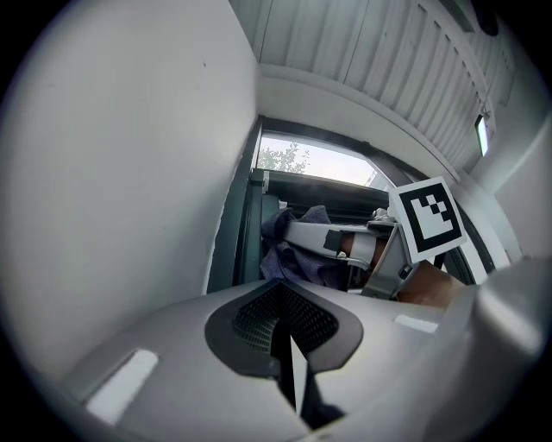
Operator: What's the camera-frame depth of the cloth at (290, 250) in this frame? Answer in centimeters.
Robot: Somewhere near 15.0cm.
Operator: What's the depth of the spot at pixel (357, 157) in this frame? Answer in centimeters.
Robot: Somewhere near 98.5cm.
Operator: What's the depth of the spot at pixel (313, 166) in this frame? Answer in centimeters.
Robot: Somewhere near 97.1cm.
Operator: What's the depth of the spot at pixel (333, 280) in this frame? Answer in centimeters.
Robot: Somewhere near 13.7cm.
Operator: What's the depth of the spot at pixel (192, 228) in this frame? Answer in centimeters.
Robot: Somewhere near 11.2cm.
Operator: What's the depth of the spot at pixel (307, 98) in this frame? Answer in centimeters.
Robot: Somewhere near 73.3cm.
